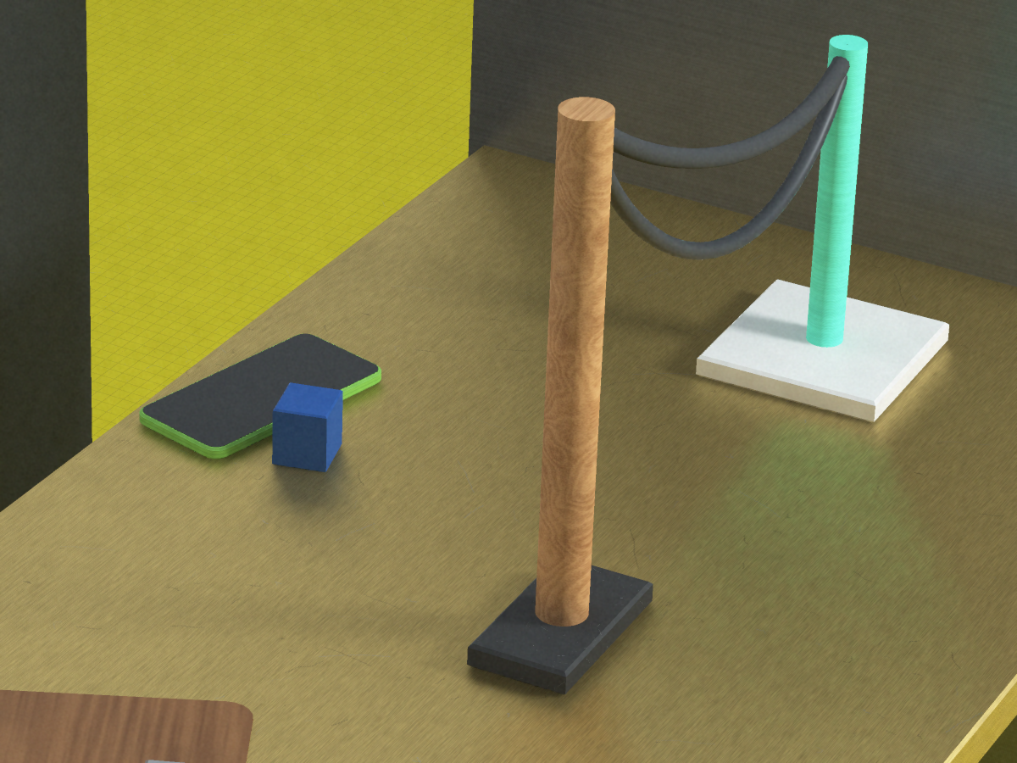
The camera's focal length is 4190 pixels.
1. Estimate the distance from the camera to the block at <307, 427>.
2.46 meters
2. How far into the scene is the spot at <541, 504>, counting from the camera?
2.28 meters
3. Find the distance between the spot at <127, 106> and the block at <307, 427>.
1.99 meters
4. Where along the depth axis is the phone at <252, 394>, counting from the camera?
2.53 meters
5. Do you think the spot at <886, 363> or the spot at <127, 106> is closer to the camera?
the spot at <886, 363>
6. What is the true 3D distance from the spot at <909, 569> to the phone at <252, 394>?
0.42 meters
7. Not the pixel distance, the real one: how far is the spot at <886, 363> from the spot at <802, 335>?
0.06 meters
